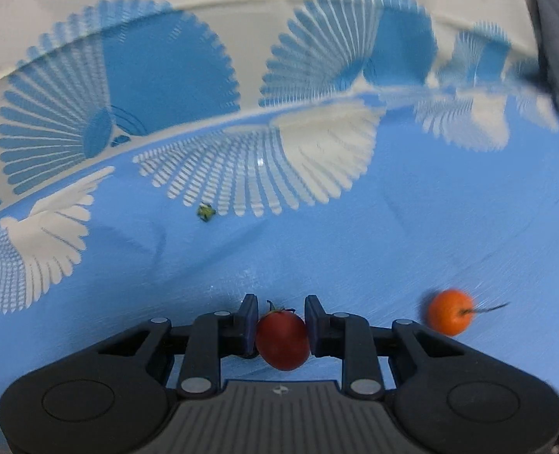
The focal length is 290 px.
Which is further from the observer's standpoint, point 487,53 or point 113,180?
point 487,53

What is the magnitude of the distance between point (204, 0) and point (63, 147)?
0.193m

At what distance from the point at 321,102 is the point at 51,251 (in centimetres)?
32.2

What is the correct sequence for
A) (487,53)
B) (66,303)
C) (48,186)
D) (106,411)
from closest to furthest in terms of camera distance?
(106,411) < (66,303) < (48,186) < (487,53)

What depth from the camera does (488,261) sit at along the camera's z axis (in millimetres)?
220

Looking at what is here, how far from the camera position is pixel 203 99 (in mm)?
264

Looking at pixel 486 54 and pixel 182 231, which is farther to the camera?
pixel 486 54

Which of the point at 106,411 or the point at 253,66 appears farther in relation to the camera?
the point at 253,66

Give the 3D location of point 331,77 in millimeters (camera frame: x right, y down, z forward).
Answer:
(60, -176, 303)

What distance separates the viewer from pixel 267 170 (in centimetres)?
25.6

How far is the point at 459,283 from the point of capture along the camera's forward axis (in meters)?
0.209

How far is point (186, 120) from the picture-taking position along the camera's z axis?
26.9 cm

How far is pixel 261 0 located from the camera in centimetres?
21.2

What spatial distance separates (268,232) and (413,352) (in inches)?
6.52

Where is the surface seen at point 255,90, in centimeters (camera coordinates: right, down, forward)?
(-2.6, -14.5, 28.0)

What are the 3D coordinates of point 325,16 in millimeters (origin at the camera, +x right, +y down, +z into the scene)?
(48, -224, 244)

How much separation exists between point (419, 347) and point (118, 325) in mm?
201

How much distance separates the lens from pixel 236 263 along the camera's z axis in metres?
0.214

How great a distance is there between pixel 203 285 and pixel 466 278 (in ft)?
0.719

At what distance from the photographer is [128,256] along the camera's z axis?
0.209 meters

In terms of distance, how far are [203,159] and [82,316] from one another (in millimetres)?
175

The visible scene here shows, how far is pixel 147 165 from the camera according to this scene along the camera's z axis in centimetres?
24.5

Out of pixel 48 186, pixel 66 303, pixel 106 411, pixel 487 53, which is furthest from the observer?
pixel 487 53
